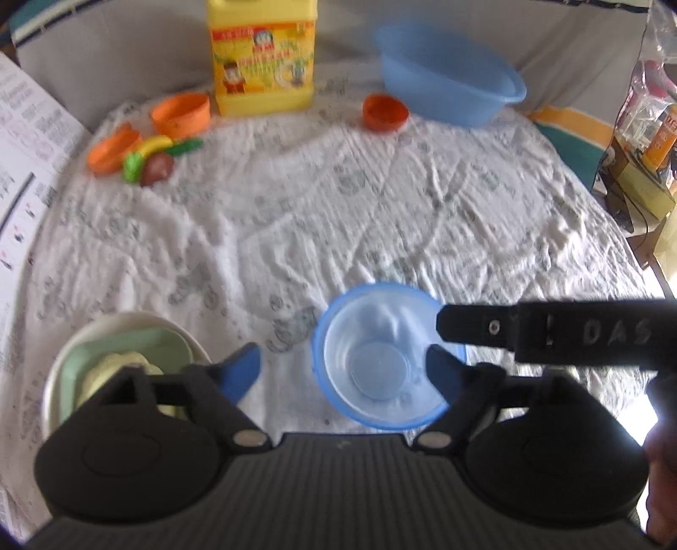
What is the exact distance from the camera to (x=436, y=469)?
0.05m

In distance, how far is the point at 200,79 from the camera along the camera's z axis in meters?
0.47

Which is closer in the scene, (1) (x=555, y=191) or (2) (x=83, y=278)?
(2) (x=83, y=278)

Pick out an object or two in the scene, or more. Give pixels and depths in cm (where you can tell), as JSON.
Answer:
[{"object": "clear bowl", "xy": [377, 372]}, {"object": "blue basin", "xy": [449, 76]}, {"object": "yellow detergent bottle", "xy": [262, 55], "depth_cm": 34.3}, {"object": "blue bowl", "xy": [316, 351], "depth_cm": 19.5}]

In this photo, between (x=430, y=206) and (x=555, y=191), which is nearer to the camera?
(x=430, y=206)

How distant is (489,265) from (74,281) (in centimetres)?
44.8

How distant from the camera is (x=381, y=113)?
1.365ft

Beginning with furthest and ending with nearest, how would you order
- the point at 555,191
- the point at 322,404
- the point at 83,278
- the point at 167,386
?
the point at 555,191, the point at 83,278, the point at 322,404, the point at 167,386

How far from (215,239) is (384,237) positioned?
0.17 metres

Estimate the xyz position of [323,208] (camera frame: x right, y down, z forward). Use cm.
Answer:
(-1.8, -6.6, 32.4)

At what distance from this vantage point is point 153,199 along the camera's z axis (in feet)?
1.03

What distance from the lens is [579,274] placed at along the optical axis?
29.9 cm

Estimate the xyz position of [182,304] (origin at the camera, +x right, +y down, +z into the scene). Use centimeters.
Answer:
(-13.9, 2.9, 25.0)

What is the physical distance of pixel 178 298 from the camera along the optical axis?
25.3 centimetres

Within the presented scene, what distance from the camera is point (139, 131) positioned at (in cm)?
38.7

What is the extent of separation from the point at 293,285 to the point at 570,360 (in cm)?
22.2

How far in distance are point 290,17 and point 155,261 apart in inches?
13.51

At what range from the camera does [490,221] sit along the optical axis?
0.33 metres
